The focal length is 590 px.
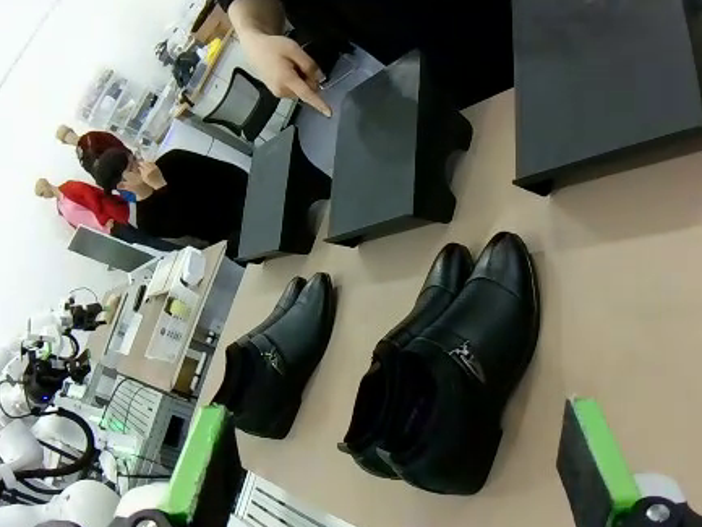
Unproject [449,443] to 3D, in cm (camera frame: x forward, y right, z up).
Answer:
(49.6, 8.6, -15.9)

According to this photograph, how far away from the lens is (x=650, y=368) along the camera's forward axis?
43.0 centimetres

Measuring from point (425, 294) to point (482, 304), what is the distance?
0.099m

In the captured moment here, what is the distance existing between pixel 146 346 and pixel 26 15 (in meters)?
4.394

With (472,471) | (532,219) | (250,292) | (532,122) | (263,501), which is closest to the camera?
(472,471)

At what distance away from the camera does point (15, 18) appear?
15.652 ft

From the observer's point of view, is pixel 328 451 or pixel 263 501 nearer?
pixel 328 451

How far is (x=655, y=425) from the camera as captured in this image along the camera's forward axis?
404 mm

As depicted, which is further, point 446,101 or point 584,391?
point 446,101

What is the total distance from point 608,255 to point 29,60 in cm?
590.4

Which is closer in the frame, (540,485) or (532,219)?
(540,485)

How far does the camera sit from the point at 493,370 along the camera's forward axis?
1.702 feet

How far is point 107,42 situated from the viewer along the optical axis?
5.377 meters

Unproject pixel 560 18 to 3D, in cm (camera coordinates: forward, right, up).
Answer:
(55.1, 21.7, 25.7)

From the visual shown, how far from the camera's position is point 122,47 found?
5.445m

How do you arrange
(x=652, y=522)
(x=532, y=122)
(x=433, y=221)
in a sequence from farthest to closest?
(x=433, y=221)
(x=532, y=122)
(x=652, y=522)

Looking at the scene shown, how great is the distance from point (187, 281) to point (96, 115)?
3.981 m

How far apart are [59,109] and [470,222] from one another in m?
5.556

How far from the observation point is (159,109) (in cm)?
568.3

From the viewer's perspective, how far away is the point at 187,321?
222.2cm

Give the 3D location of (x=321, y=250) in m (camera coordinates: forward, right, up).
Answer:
(1.051, -0.053, 0.023)

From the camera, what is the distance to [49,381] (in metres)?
1.130

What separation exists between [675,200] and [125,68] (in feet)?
19.697
